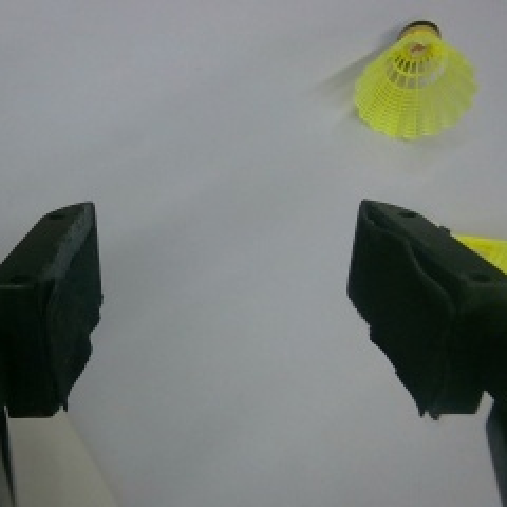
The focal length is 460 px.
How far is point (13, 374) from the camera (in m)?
0.076
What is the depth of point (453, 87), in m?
0.269
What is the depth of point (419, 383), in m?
0.084
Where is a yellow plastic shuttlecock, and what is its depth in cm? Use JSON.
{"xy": [417, 87], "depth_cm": 29.6}
